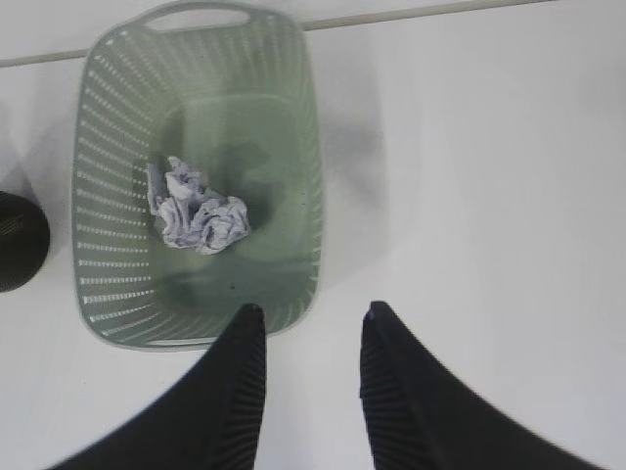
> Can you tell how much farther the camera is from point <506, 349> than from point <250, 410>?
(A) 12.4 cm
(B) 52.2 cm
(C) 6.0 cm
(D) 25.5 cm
(D) 25.5 cm
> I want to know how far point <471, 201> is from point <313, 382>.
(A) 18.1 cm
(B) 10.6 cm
(A) 18.1 cm
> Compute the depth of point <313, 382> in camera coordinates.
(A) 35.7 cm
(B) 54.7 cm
(A) 35.7 cm
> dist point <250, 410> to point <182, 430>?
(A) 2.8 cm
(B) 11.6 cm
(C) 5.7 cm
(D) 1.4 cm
(A) 2.8 cm
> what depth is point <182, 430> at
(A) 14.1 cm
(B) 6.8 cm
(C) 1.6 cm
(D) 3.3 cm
(B) 6.8 cm
